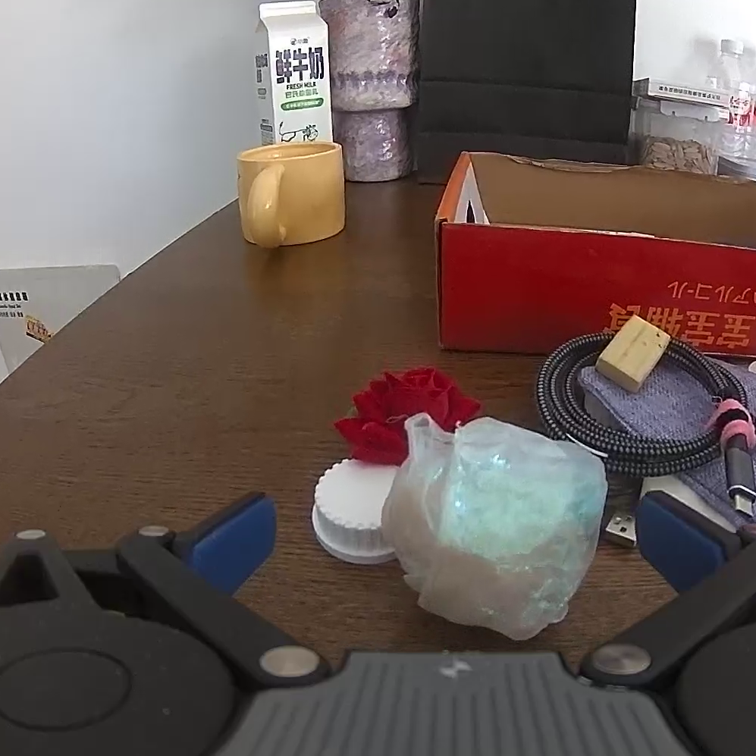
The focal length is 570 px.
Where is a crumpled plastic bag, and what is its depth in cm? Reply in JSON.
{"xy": [499, 534], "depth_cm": 13.1}
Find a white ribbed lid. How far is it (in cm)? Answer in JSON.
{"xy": [351, 522], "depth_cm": 17.6}
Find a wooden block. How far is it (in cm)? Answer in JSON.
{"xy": [632, 352], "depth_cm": 24.0}
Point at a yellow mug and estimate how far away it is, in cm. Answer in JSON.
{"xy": [290, 204], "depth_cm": 44.1}
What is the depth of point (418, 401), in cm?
20.7
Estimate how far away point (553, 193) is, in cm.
47.2
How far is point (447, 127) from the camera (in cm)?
64.1
